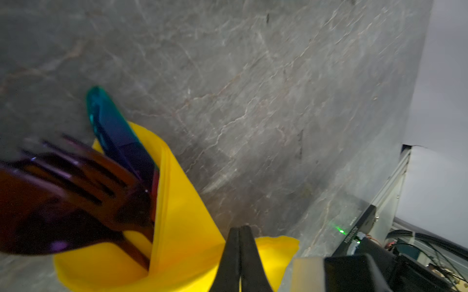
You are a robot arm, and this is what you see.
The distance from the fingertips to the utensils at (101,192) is 0.070 metres.
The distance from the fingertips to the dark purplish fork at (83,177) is 0.078 metres.
